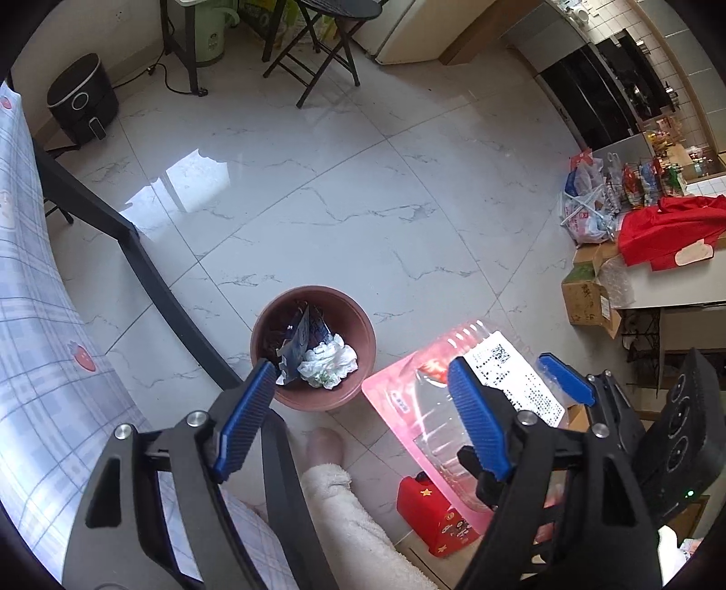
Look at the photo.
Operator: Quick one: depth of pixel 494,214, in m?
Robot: 1.151 m
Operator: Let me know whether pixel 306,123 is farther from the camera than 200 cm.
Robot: No
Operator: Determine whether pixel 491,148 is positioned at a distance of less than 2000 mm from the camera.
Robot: Yes
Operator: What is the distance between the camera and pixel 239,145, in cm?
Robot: 75.3 cm
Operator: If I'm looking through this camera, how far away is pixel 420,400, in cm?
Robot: 15.0 cm
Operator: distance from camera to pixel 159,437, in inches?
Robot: 2.5 in
